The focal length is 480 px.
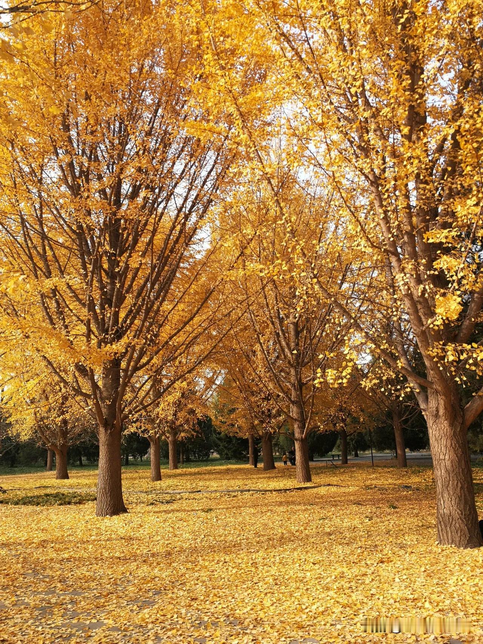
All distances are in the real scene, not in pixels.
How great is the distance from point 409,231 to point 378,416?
79.6ft

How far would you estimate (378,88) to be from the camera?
5969 millimetres

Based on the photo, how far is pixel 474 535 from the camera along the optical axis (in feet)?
20.7

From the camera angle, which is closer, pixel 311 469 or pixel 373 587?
pixel 373 587

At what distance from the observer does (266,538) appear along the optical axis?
7445 mm

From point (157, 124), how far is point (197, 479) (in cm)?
1384

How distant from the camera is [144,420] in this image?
1959 cm

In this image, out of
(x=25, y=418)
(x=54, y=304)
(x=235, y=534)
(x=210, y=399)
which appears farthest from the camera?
(x=210, y=399)

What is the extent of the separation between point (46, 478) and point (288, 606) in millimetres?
23274

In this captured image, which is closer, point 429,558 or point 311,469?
point 429,558

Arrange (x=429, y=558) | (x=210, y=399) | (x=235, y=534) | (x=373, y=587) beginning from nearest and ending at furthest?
(x=373, y=587)
(x=429, y=558)
(x=235, y=534)
(x=210, y=399)

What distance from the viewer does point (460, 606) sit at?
4.06m

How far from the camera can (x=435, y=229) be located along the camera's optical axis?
5.66 metres

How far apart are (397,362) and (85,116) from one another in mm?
7282

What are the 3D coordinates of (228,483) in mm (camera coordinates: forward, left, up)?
(17094, 465, -5743)

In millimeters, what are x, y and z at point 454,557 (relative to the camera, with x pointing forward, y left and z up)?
(5711, -2540, -2805)

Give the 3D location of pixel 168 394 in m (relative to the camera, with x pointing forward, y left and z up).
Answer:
(17.23, 2.61, -2.60)

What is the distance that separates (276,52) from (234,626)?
21.0 feet

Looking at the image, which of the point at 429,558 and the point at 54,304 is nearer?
the point at 429,558

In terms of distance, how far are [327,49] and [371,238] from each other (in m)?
2.52

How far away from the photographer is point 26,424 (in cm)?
2327

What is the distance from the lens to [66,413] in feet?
60.9

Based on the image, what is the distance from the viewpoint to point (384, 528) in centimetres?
783
